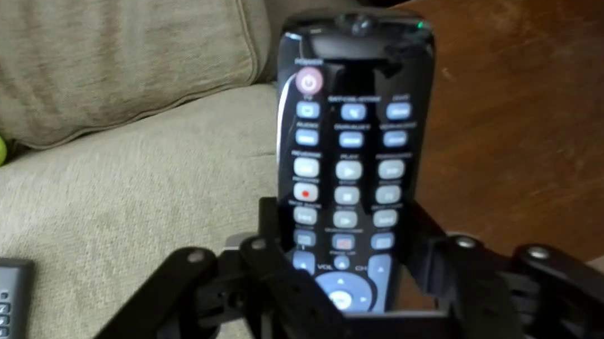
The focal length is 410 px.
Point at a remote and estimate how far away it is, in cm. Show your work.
Pixel: (357, 54)
Edge pixels: (277, 159), (418, 162)
Size in the image = √((418 − 277)² + (162 − 159)²) = 141 px
Physical size ≈ 4.7 cm
Distance = focal length × physical size ÷ size in the image = 410 × 4.7 ÷ 141 = 13.7 cm
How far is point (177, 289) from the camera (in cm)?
10.3
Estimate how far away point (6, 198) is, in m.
0.407
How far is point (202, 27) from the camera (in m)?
0.589
